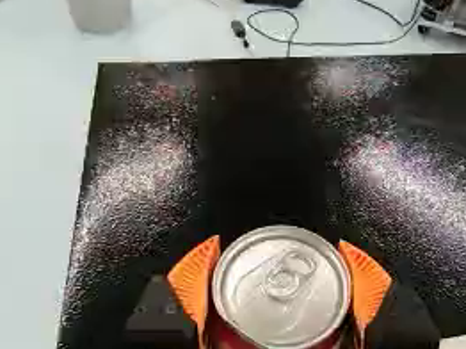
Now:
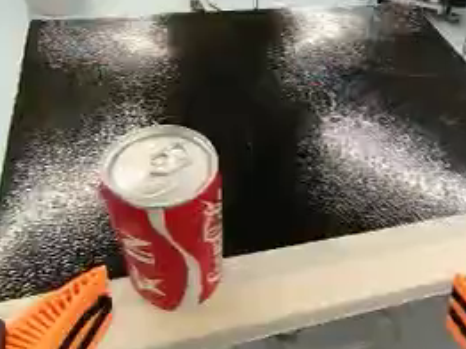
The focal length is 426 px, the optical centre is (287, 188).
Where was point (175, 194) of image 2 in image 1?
[305, 330]
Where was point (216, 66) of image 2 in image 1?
[291, 121]
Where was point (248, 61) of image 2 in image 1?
[324, 116]
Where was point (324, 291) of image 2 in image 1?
out of view
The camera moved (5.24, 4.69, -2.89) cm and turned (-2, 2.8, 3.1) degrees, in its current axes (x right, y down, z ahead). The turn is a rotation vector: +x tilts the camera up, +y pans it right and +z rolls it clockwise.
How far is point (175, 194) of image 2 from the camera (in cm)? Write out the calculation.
In image 1: (305, 330)
Lens distortion: small
Corrected for the turn = (305, 330) rotated by (2, -2.8, -3.1) degrees = (291, 313)
Shift in y = 313 - 194 = 119 px
Pixels from centre = 313 - 188 = 125 px
Depth = (focal length · move down - pixels from centre · move ahead) / shift = (426 · 4.69 - 125 · (-2.89)) / 119 = (1997.94 - (-361.25)) / 119 = 2359.19 / 119 = 19.8 cm
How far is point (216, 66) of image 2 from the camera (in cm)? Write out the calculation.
In image 1: (291, 121)
Lens distortion: small
Corrected for the turn = (291, 121) rotated by (2, -2.8, -3.1) degrees = (266, 106)
Shift in x = 266 - 216 = 50 px
Pixels from centre = 266 - 287 = -21 px
Depth = (focal length · move right - pixels from centre · move ahead) / shift = (426 · 5.24 - (-21) · (-2.89)) / 50 = (2232.24 - 60.69) / 50 = 2171.55 / 50 = 43.4 cm
